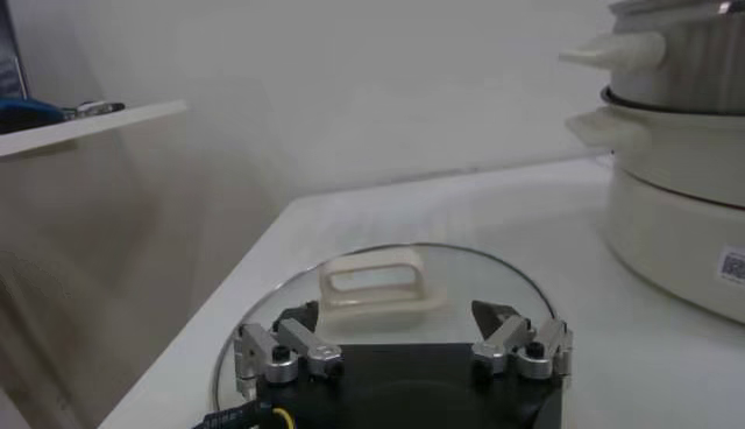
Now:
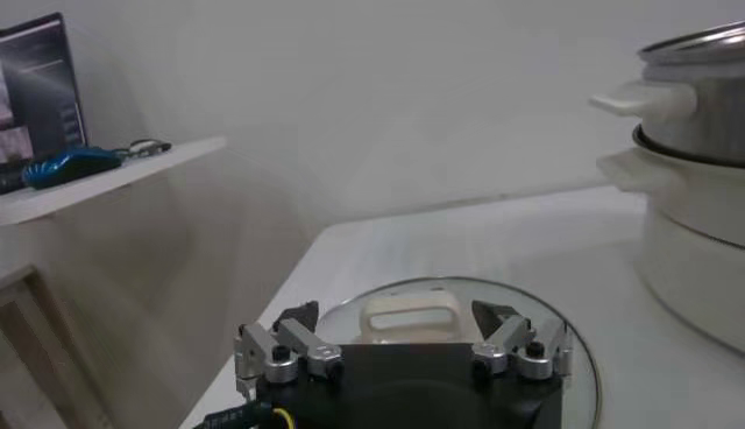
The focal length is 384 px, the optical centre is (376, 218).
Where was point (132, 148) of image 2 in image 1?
[79, 107]
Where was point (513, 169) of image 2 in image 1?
[485, 141]
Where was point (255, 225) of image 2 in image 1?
[220, 197]
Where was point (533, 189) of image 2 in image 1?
[504, 162]
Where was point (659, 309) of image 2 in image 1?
[622, 270]
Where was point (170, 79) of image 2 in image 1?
[125, 38]
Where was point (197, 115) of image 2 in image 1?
[156, 79]
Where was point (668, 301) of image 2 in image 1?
[631, 261]
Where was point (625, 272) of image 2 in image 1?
[591, 237]
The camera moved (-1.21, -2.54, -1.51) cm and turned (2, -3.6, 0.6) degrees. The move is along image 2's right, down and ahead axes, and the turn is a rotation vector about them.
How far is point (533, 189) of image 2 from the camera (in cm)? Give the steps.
Same point in image 1: (504, 162)
Lens distortion: small
Corrected for the turn = (504, 162) rotated by (-2, 3.6, -0.6) degrees = (530, 173)
Parallax in y = 173 - 189 = -16 px
Pixels from centre = 173 - 218 = -45 px
Depth = (focal length · move down - pixels from centre · move ahead) / parallax = (384 · (-2.54) - (-45) · (-1.51)) / (-16) = (-975.36 - 67.95) / (-16) = -1043.31 / (-16) = 65.2 cm
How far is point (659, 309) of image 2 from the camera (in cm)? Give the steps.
Same point in image 1: (622, 270)
Lens distortion: small
Corrected for the turn = (622, 270) rotated by (-2, 3.6, -0.6) degrees = (660, 283)
Parallax in y = 283 - 309 = -26 px
Pixels from centre = 283 - 218 = 65 px
Depth = (focal length · move down - pixels from centre · move ahead) / parallax = (384 · (-2.54) - 65 · (-1.51)) / (-26) = (-975.36 - (-98.15)) / (-26) = -877.21 / (-26) = 33.7 cm
